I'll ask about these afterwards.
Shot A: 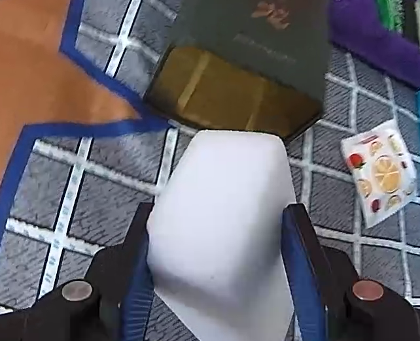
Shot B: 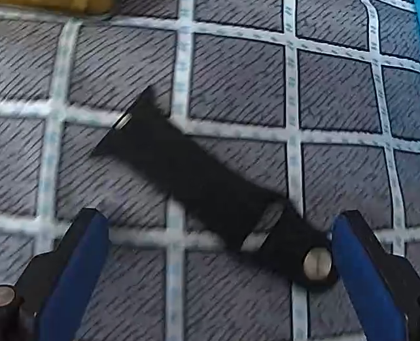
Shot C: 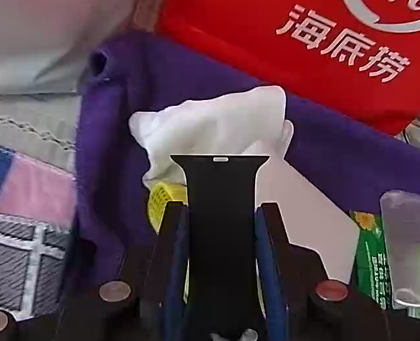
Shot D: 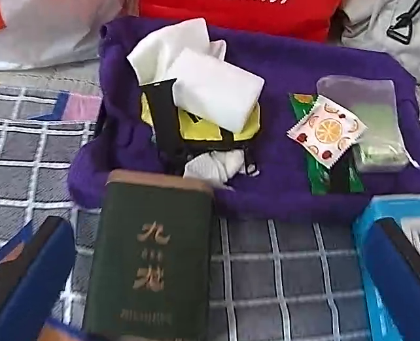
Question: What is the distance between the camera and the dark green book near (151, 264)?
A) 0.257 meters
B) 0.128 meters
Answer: A)

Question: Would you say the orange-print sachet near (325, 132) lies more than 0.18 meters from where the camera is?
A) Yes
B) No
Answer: A)

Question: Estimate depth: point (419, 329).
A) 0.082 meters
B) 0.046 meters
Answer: A)

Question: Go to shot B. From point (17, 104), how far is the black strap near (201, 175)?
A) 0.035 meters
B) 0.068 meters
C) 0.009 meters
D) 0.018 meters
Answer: B)

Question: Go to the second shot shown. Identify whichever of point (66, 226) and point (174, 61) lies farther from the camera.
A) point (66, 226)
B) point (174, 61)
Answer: B)

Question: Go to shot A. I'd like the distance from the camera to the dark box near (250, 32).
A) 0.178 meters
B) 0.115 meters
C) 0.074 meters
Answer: A)

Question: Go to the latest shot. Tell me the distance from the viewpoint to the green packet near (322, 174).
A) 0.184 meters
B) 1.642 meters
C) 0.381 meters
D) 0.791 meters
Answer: C)

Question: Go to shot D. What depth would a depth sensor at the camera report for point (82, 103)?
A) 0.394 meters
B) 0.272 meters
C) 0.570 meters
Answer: A)

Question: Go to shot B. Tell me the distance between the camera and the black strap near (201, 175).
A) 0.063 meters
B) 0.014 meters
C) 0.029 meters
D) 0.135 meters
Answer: D)

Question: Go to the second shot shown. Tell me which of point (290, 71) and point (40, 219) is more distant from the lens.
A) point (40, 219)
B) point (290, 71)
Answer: B)

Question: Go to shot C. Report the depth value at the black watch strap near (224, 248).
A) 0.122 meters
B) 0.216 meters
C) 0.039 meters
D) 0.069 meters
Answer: A)

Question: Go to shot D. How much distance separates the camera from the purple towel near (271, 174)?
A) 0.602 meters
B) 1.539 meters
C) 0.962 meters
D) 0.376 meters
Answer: D)

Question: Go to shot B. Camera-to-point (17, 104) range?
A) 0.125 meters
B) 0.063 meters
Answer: A)

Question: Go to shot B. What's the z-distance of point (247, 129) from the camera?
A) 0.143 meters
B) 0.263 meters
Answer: A)

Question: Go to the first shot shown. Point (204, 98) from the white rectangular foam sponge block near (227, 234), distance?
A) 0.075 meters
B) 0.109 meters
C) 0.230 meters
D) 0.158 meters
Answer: B)

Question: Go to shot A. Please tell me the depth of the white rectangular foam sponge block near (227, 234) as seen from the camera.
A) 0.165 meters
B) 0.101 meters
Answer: B)

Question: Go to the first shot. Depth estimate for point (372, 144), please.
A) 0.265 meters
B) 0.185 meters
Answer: A)

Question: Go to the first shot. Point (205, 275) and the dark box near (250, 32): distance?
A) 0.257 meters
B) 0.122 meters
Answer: B)

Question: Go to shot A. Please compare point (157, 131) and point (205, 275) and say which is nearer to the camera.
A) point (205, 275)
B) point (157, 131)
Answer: A)

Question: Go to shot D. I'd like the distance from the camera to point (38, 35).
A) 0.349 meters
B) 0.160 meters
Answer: A)

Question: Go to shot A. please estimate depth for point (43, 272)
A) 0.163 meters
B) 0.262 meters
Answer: A)

